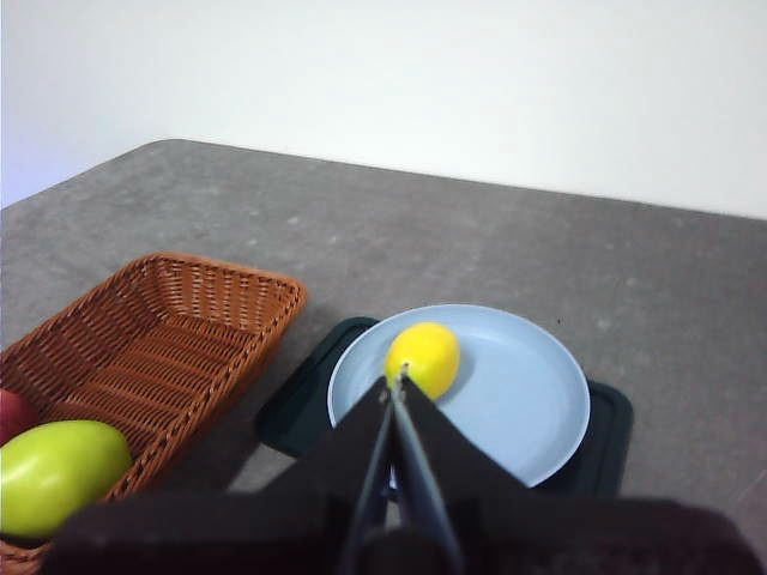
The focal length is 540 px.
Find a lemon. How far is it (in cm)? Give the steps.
Pixel: (424, 350)
Edge pixels: (389, 346), (456, 368)
Apparent size = √((456 - 389)² + (368 - 346)²) = 71 px
True size ≈ 5.6 cm
Depth = focal length · true size / apparent size = 540 · 5.6 / 71 = 42.6 cm
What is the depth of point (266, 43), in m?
0.830
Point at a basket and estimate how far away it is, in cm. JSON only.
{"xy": [161, 346], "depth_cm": 51.0}
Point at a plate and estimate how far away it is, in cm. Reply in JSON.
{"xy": [518, 395], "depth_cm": 43.5}
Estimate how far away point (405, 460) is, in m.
0.105
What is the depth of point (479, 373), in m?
0.459
